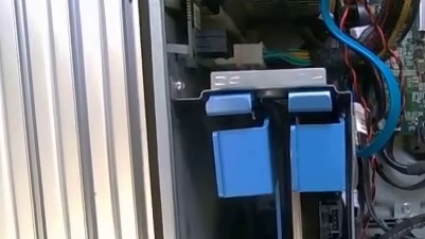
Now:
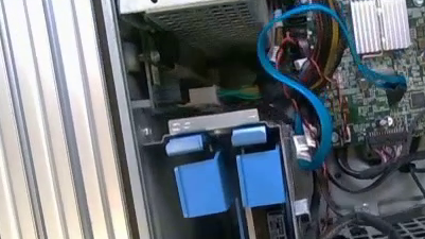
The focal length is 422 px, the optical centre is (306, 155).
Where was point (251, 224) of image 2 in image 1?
[298, 214]
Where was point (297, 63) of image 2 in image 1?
[354, 31]
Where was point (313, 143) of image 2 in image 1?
[363, 128]
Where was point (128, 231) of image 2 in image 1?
[136, 207]
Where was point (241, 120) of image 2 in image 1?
[301, 81]
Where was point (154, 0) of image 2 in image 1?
out of view
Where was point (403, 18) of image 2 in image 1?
out of view
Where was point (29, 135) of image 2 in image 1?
[34, 88]
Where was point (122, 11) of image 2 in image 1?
out of view
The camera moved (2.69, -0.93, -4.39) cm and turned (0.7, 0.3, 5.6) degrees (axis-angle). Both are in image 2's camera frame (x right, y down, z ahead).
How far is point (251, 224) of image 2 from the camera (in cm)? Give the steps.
Same point in image 1: (298, 214)
Lens distortion: small
Without the rotation = (298, 214) rotated by (-0.7, -0.3, -5.6) degrees = (302, 220)
Shift in x = 302 - 251 = 51 px
Pixels from centre = 302 - 306 = -4 px
Depth = (focal length * move right - pixels from centre * move ahead) / shift = (422 * 2.69 - (-4) * (-4.39)) / 51 = (1135.18 - 17.56) / 51 = 1117.62 / 51 = 21.9 cm
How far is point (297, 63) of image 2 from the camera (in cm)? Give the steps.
Same point in image 1: (354, 31)
Lens distortion: small
Without the rotation = (354, 31) rotated by (-0.7, -0.3, -5.6) degrees = (340, 33)
Shift in x = 340 - 297 = 43 px
Pixels from centre = 340 - 306 = 34 px
Depth = (focal length * move right - pixels from centre * move ahead) / shift = (422 * 2.69 - 34 * (-4.39)) / 43 = (1135.18 - (-149.26)) / 43 = 1284.44 / 43 = 29.9 cm
